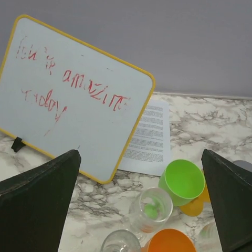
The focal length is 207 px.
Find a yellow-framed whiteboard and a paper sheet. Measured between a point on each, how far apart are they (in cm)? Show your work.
Yellow-framed whiteboard: pixel (75, 105), depth ≈ 47.0 cm
Paper sheet: pixel (151, 139), depth ≈ 64.3 cm
Gap in the image plane ≈ 19.6 cm
Depth gap = 64.3 - 47.0 = 17.3 cm
Straight-line distance = √(gap in the image plane² + depth gap²) = √(19.6² + 17.3²) = 26.1 cm
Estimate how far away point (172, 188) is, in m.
0.447
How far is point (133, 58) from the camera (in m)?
0.651
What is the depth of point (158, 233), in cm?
32.6
